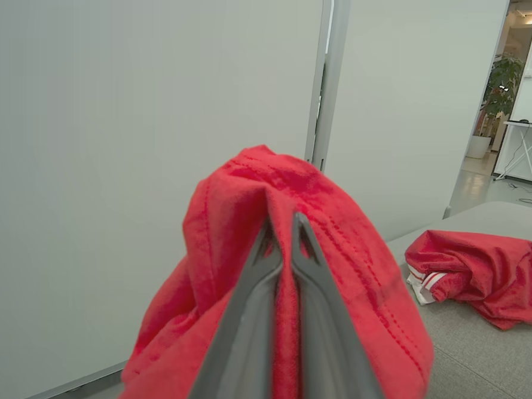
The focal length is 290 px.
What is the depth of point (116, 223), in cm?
51.9
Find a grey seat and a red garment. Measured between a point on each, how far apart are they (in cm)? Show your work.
Grey seat: at (508, 375), depth ≈ 36.2 cm
Red garment: at (488, 270), depth ≈ 41.8 cm
Difference in the image plane ≈ 12.5 cm
Depth difference = 41.8 − 36.2 = 5.6 cm
Straight-line distance = √(difference in the image plane² + depth difference²) = √(12.5² + 5.6²) = 13.7 cm
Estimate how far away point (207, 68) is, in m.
0.528
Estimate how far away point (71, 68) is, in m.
0.404
